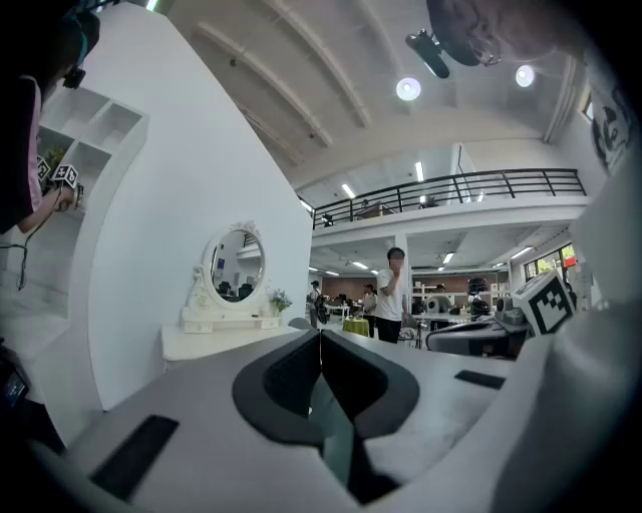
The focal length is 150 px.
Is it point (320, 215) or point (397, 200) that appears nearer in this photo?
point (397, 200)

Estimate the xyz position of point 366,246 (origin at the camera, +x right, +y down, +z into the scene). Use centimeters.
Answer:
(123.7, -25.8, 389.1)

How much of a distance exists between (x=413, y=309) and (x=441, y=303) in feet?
2.087

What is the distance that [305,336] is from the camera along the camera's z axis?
3.77 inches

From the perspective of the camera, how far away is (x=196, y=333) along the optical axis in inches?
26.96

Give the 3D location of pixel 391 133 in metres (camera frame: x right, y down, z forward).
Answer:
(1.966, -3.370, 3.242)

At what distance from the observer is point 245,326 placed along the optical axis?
1.008 meters

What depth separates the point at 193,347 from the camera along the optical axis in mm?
539

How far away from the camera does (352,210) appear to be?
364.2 centimetres

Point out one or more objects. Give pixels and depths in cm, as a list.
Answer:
- dressing table (216, 336): 74.8 cm

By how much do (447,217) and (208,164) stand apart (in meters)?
3.558

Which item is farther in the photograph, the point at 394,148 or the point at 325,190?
the point at 325,190

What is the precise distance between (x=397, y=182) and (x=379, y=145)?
59.18 inches

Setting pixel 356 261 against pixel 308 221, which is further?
pixel 356 261

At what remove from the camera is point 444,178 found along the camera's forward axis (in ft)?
8.388

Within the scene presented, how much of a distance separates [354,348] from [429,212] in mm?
3322

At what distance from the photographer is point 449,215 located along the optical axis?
2.300 meters

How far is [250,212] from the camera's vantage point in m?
1.165
